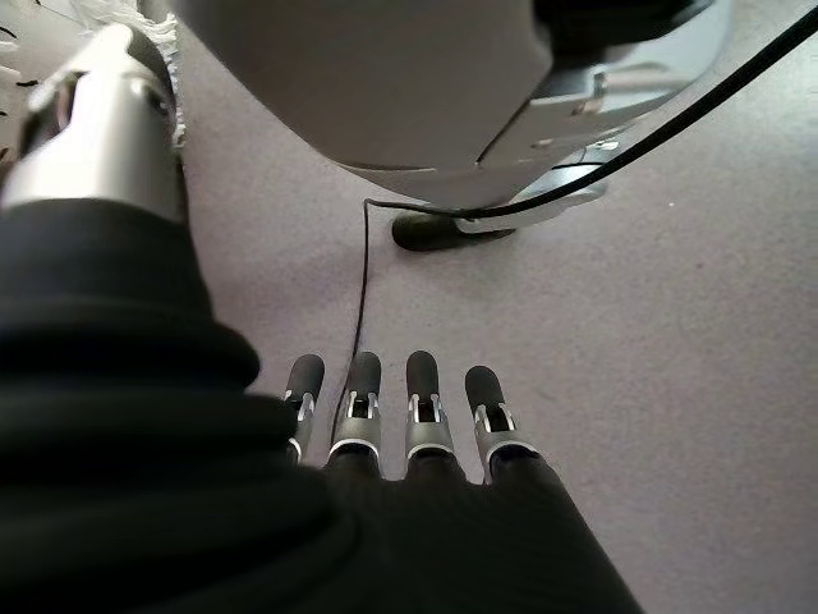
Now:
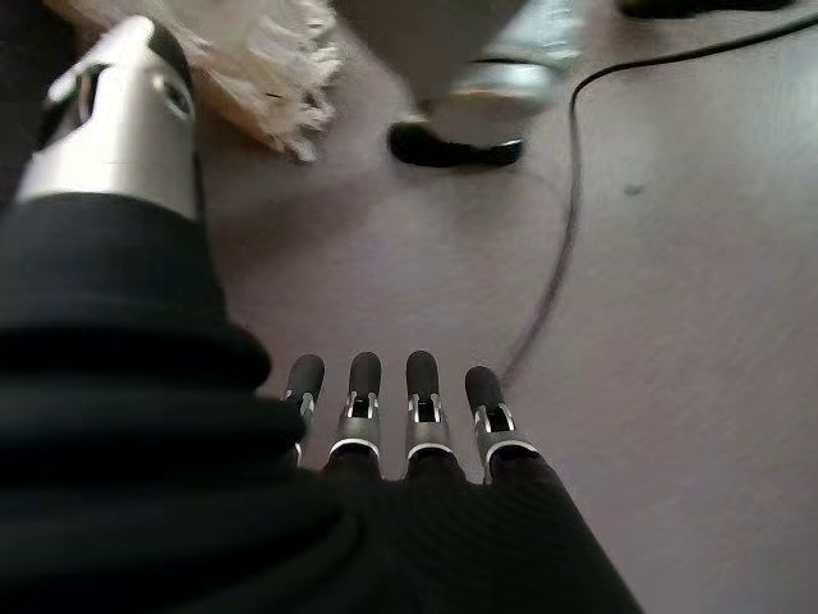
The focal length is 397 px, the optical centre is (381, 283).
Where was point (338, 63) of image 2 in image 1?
hidden
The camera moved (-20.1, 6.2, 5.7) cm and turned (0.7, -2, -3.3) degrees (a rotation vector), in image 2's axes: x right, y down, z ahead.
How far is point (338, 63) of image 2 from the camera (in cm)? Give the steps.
Same point in image 1: hidden, so can't triangulate
Depth ≈ 50.9 cm
